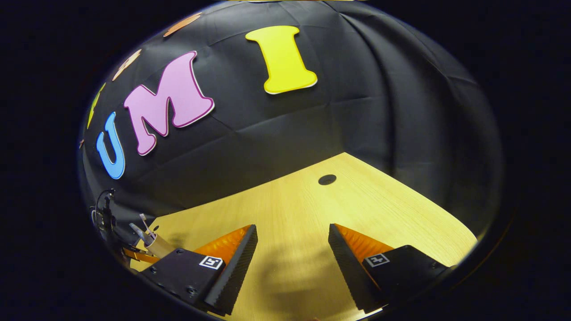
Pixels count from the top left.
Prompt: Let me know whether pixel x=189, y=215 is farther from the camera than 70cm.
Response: no

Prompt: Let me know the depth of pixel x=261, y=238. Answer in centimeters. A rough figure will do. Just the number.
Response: 25

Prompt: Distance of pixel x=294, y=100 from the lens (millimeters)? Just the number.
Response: 389

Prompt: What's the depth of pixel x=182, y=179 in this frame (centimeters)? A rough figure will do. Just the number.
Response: 43

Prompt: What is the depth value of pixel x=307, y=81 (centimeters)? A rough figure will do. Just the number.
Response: 37

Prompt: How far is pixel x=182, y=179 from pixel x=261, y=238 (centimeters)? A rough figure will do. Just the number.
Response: 39

